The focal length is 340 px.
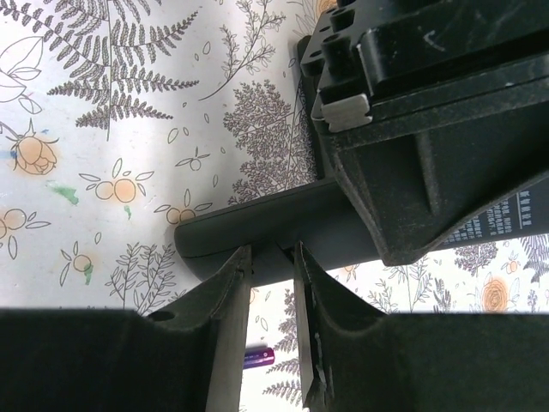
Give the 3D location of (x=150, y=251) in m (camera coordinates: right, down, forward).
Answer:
(-0.069, 0.023, 0.185)

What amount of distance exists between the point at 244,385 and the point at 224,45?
211mm

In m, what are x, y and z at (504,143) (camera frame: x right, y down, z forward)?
(0.062, -0.018, 0.089)

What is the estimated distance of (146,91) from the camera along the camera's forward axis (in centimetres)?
18.8

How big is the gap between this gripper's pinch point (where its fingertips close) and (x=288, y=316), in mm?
87

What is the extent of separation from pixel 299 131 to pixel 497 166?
14.8cm

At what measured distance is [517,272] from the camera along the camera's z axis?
331 mm

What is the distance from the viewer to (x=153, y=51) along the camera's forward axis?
0.191 metres

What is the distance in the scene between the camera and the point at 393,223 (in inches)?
4.68

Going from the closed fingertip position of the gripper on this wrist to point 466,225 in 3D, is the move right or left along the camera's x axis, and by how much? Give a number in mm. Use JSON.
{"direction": "right", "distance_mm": 72}

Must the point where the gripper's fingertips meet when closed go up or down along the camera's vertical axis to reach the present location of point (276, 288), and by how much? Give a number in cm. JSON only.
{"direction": "down", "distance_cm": 3.2}

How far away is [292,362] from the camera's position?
22.0 cm

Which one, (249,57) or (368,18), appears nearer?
(368,18)

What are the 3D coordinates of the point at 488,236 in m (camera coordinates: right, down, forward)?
(0.080, 0.010, 0.125)

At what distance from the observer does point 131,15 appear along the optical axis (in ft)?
0.613

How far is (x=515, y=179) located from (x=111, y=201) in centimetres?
17.6

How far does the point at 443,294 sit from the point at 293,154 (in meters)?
0.180

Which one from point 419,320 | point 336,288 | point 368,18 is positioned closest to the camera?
point 419,320

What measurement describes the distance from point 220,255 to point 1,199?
107 mm

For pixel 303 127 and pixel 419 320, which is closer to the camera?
pixel 419 320

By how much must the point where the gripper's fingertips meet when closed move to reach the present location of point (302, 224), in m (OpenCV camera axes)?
(0.013, -0.013, -0.010)

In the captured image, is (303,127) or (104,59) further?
(303,127)

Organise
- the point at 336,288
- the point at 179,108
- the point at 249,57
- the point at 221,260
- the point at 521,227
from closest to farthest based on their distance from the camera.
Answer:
the point at 336,288
the point at 521,227
the point at 221,260
the point at 179,108
the point at 249,57

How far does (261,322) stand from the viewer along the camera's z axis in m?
0.212

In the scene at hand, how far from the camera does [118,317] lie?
0.034m

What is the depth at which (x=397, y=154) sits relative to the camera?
0.094 metres

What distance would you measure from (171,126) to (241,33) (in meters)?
0.078
